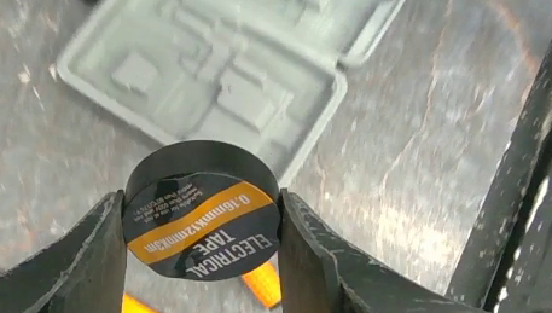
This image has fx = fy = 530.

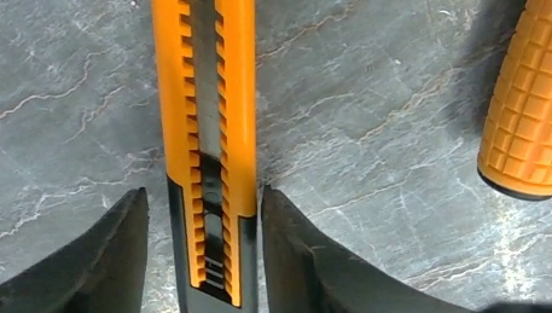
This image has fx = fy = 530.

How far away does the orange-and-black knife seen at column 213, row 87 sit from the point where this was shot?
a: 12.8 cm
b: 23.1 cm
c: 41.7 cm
a: 12.8 cm
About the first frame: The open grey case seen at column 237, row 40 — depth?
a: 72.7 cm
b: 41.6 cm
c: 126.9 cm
b: 41.6 cm
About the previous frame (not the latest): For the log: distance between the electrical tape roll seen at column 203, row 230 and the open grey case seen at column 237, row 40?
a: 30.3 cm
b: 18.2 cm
a: 30.3 cm
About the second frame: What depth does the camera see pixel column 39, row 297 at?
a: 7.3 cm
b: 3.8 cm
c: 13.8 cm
a: 7.3 cm
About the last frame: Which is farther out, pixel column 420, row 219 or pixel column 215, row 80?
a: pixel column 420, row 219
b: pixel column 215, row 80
a: pixel column 420, row 219
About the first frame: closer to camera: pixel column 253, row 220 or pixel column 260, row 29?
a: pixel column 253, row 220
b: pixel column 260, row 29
a: pixel column 253, row 220
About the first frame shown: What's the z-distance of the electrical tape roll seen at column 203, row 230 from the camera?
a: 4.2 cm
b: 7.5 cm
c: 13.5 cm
c: 13.5 cm
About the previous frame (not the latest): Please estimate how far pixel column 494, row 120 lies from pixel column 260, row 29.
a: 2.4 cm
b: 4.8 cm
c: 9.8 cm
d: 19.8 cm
d: 19.8 cm
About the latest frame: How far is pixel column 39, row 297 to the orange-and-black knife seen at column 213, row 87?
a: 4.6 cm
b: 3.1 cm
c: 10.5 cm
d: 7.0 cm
d: 7.0 cm
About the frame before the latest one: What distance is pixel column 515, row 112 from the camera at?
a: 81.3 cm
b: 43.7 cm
b: 43.7 cm
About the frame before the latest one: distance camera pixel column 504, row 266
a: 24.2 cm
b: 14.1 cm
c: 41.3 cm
c: 41.3 cm
